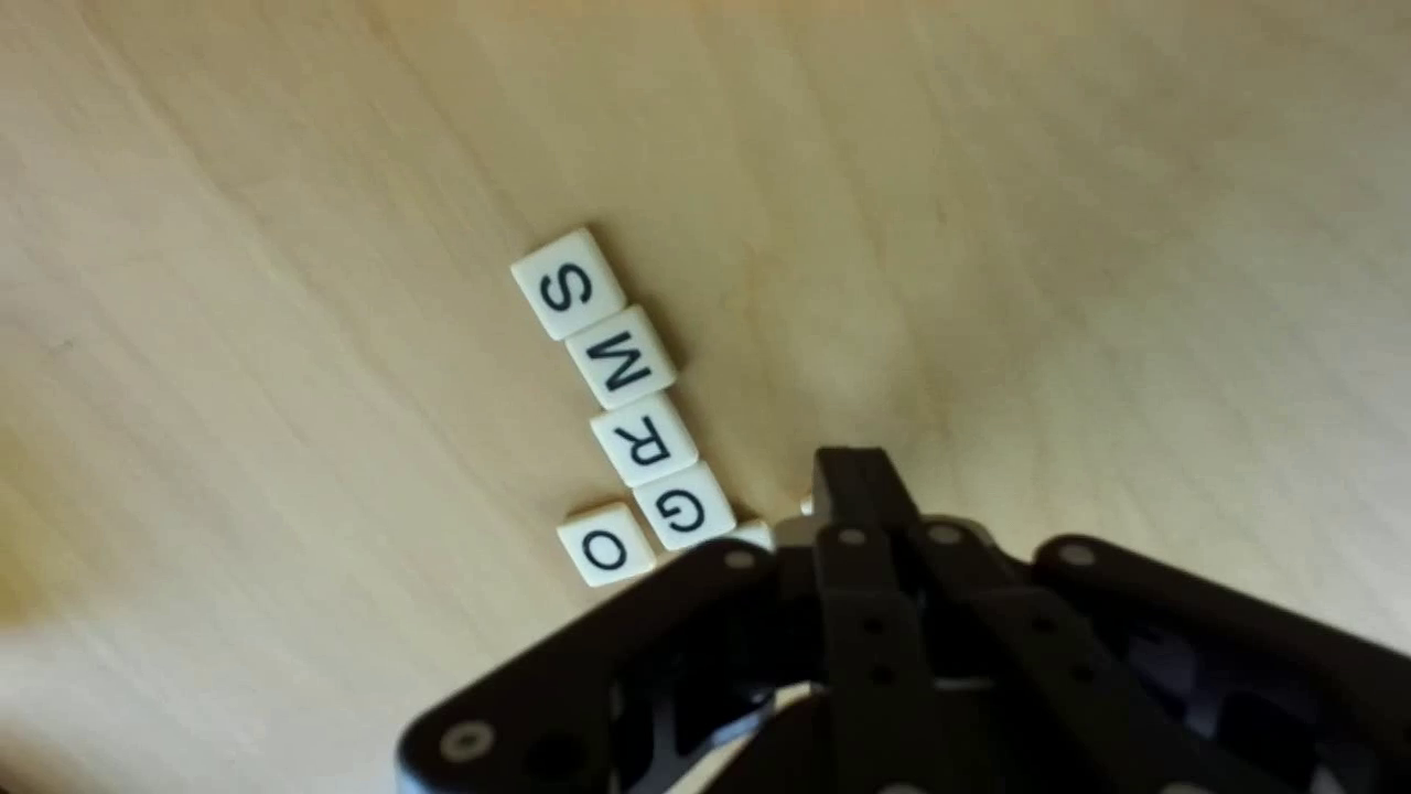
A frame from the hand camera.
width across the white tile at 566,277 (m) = 0.018
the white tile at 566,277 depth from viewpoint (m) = 0.165
